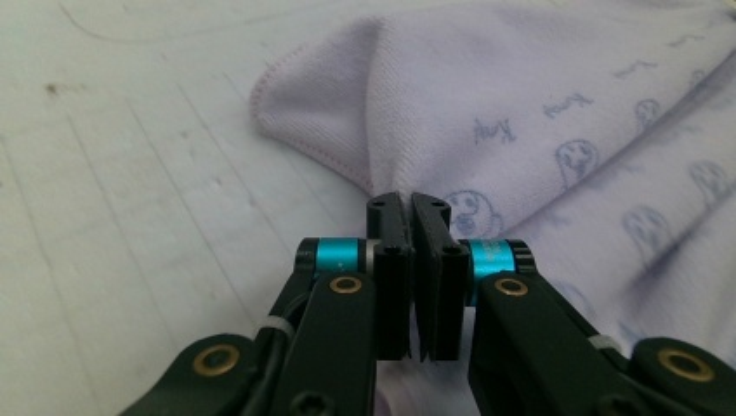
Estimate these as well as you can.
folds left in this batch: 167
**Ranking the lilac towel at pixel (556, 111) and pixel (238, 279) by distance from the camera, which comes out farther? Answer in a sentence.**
My answer is the lilac towel at pixel (556, 111).

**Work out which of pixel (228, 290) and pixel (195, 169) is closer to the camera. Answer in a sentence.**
The nearer one is pixel (228, 290).

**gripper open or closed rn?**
It's closed or nearly closed, with just a thin gap showing between the jaws.

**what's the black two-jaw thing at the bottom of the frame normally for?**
gripping and holding objects

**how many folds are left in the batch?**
167 folds

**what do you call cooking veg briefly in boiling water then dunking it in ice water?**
blanching

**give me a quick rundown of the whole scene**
A pale lilac fabric with a printed pattern of little faces and lettering lies bunched up on a whitish surface marked with faint lines. A black gripper with bright blue cylindrical parts reaches in from the bottom, its jaw tips right at the fabric's near edge.

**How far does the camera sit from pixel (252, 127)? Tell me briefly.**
14.9 centimetres, roughly.

